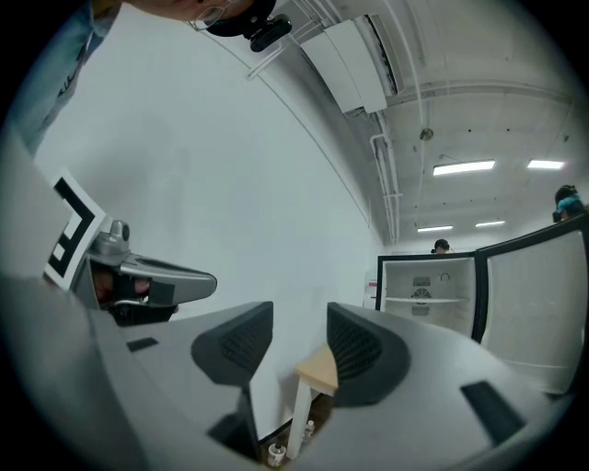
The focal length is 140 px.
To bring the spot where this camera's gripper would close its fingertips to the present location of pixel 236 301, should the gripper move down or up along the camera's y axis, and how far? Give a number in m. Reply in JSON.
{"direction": "down", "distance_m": 0.192}

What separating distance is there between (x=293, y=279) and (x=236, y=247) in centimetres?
34.9

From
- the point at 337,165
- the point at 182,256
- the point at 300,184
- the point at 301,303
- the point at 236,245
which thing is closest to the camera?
the point at 182,256

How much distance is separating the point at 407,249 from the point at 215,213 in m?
6.04

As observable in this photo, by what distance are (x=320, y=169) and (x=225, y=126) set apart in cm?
78.4

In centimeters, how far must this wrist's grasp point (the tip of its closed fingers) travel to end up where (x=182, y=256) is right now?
39.7

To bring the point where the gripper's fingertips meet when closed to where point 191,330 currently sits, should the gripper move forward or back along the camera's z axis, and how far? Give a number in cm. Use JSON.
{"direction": "back", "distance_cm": 6.1}

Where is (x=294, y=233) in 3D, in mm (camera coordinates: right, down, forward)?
(-24, 1, 736)

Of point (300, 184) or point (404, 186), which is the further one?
point (404, 186)

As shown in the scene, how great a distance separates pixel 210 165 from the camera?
408mm

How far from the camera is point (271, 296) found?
0.58 metres

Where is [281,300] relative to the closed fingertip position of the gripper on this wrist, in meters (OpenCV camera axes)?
(-0.075, 0.263, 0.506)

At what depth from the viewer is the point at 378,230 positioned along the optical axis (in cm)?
373.4

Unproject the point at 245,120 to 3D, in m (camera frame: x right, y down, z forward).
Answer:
(-0.247, -0.521, 0.520)

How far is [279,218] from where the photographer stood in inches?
26.00

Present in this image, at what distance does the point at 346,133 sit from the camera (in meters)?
1.86

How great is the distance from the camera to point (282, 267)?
643 mm

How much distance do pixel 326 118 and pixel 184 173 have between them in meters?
1.73

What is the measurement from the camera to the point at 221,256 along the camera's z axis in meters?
0.43

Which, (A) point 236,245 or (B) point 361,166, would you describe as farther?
(B) point 361,166

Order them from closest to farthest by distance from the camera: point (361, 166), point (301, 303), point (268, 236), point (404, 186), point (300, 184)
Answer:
point (268, 236)
point (301, 303)
point (300, 184)
point (361, 166)
point (404, 186)

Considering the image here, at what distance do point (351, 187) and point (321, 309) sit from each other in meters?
1.47

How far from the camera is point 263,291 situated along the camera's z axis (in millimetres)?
546

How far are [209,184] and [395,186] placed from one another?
2.82m

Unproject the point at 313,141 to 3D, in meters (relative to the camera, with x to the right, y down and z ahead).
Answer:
(0.121, -0.755, 1.020)

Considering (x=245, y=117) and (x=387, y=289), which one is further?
(x=387, y=289)

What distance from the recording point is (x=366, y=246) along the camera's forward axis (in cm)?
219.8
